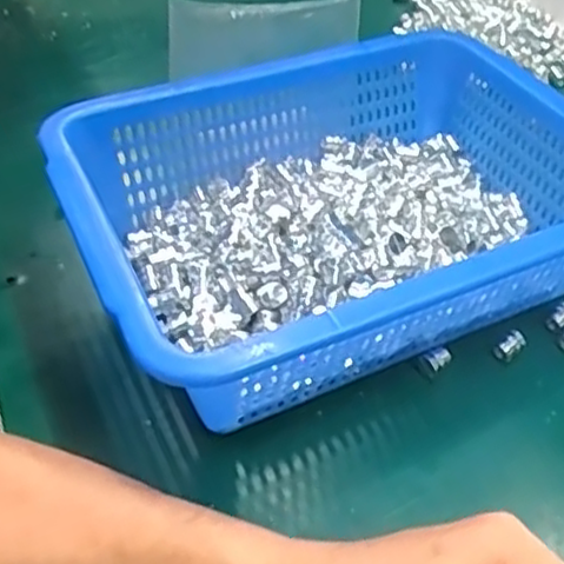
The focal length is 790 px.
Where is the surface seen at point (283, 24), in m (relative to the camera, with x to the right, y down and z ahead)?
(0.000, -0.169, 0.503)

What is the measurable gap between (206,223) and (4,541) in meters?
0.221

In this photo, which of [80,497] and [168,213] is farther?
[168,213]

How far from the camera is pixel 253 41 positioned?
50.2cm

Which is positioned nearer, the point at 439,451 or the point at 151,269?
the point at 439,451

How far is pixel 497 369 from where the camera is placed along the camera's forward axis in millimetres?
440

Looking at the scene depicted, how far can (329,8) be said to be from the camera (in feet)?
1.678

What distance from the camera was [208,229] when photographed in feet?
1.559

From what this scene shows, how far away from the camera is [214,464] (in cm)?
41.5

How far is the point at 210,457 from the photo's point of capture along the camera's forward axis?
1.361 feet

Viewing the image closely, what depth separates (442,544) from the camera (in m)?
0.288

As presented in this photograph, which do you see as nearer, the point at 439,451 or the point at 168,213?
the point at 439,451

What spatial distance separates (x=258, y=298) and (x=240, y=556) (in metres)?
0.157

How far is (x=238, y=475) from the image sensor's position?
418 mm

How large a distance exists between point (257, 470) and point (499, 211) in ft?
0.732

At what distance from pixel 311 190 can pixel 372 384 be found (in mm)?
126

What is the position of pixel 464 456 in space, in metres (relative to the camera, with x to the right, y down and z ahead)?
(0.094, 0.089, 0.408)

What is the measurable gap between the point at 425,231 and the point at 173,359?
211 millimetres

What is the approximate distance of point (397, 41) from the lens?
52.1 cm

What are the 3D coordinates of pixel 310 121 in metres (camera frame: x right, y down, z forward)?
(0.019, -0.111, 0.536)

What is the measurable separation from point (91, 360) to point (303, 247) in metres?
0.139

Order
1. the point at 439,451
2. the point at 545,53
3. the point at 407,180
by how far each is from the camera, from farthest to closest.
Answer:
1. the point at 545,53
2. the point at 407,180
3. the point at 439,451

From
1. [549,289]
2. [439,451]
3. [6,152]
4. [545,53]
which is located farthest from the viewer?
[545,53]
